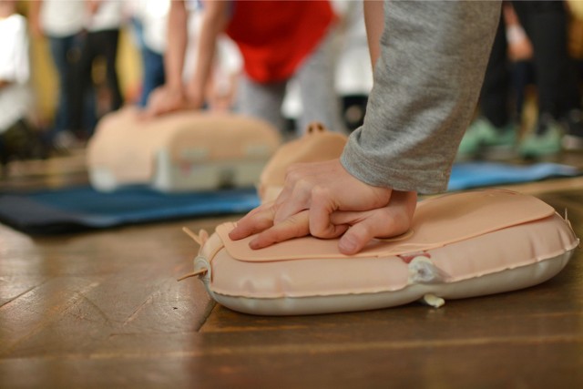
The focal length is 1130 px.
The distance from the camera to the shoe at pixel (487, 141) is 434 cm.
